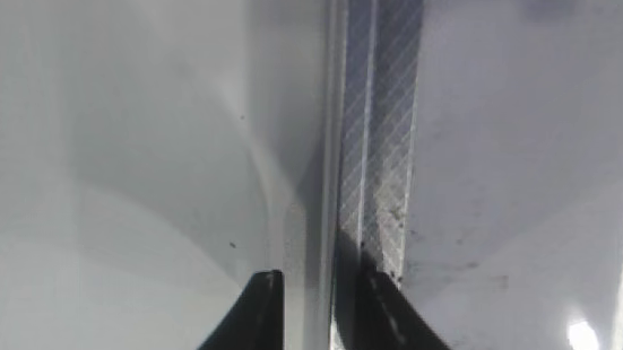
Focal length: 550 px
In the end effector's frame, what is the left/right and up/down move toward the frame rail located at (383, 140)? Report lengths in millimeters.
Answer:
12 millimeters right, then 41 millimeters up.
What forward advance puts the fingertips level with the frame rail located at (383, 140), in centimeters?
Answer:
About 0.7 centimeters.
